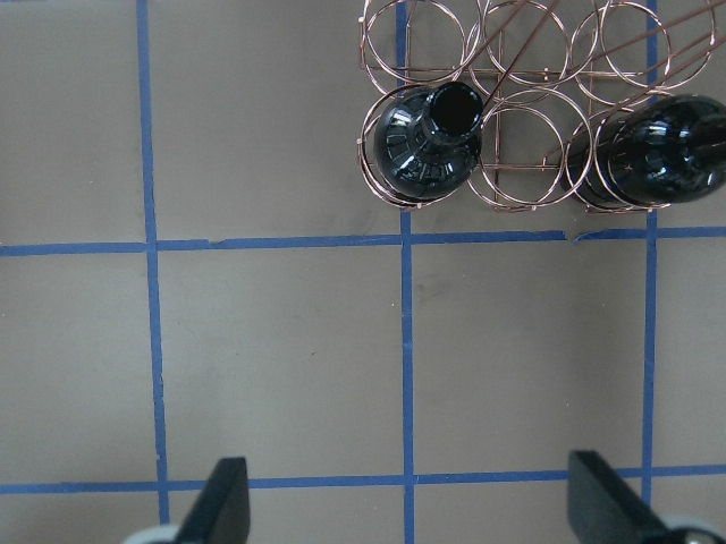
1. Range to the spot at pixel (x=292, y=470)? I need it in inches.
20.5
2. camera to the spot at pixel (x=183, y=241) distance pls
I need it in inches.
19.8
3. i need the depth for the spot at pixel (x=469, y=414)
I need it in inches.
20.4
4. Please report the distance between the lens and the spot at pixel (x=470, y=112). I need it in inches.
10.1
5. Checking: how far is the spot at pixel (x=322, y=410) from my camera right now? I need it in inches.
20.3
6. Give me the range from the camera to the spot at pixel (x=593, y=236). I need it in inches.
19.9
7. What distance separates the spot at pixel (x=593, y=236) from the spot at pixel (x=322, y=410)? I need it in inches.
12.3
